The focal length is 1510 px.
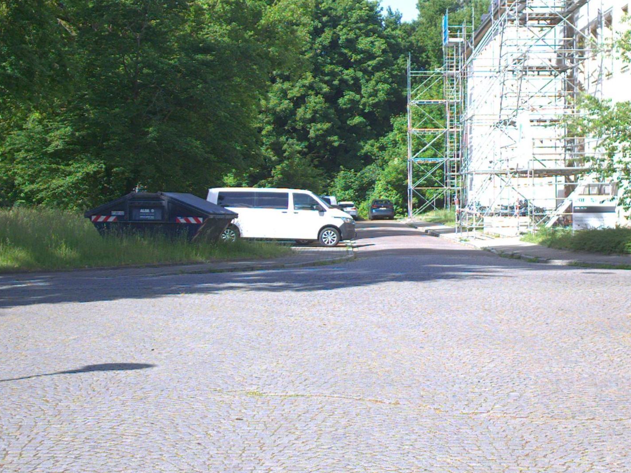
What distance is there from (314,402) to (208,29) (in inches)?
2777

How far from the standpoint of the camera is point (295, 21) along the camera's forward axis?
3141 inches

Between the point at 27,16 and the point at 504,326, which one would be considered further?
the point at 27,16

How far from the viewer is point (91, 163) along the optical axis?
220 feet

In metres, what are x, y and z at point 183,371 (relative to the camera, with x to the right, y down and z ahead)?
(-1.11, 1.13, 12.78)

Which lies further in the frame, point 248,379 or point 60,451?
point 248,379

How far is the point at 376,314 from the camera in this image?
730 inches

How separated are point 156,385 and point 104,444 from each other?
279cm

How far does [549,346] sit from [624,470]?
21.7 ft

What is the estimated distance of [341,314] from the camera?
18.3 meters

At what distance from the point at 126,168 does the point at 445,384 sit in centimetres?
5865

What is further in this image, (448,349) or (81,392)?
(448,349)

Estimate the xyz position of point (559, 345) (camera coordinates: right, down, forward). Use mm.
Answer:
(2392, 1061, 14791)

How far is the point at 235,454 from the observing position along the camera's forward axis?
875cm

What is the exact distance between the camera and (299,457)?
8.63 metres

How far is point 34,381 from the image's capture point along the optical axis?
1240 centimetres

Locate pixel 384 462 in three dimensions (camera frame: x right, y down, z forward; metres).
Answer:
(0.39, 1.27, 8.52)

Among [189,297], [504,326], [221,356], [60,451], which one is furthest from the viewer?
[189,297]

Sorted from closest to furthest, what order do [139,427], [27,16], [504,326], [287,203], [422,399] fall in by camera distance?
[139,427] < [422,399] < [504,326] < [287,203] < [27,16]

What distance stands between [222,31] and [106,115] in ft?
22.3

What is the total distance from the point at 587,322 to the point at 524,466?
918cm

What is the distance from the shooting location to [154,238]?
36.5 metres

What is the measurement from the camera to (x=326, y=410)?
10.4 m
